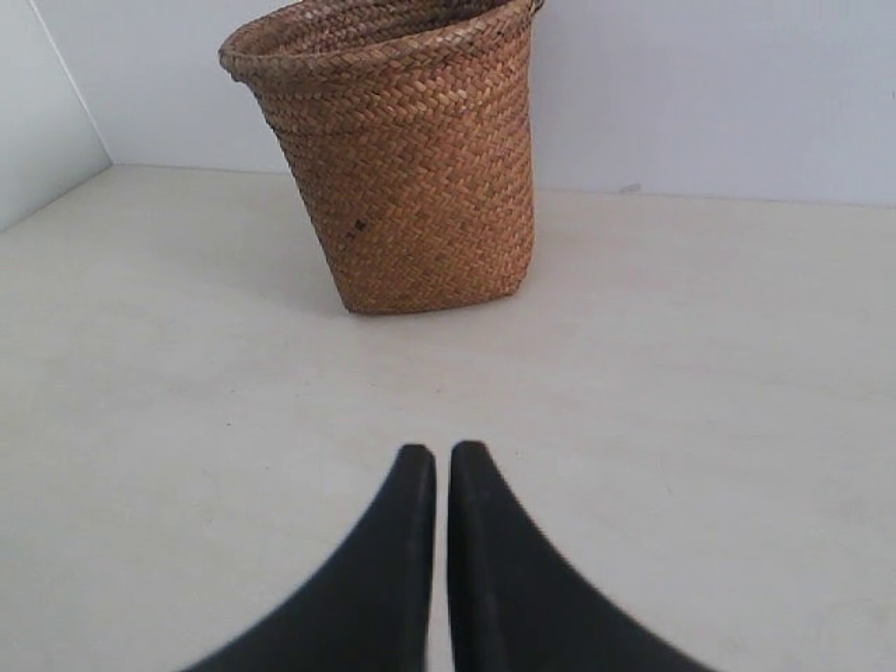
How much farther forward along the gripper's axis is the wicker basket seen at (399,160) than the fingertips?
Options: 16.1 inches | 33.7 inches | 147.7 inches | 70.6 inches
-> 16.1 inches
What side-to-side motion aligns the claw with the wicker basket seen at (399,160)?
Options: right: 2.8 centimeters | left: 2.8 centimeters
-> left: 2.8 centimeters
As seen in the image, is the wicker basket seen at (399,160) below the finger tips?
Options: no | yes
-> no
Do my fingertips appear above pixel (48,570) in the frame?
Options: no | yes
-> yes
